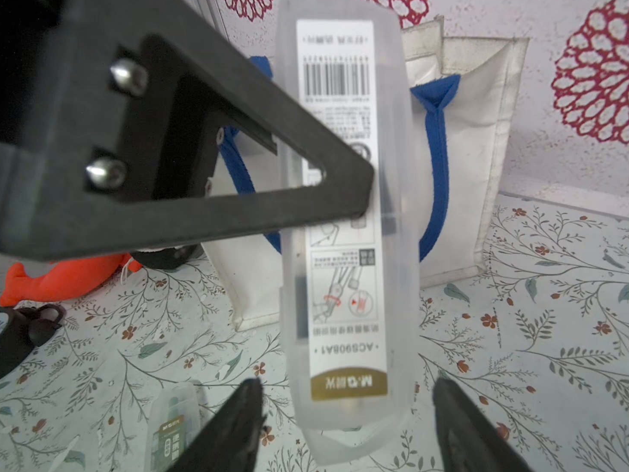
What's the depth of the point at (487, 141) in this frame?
Roughly 10.2 inches.

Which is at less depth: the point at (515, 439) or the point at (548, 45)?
The point at (515, 439).

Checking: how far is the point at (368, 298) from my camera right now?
Roughly 4.0 inches.

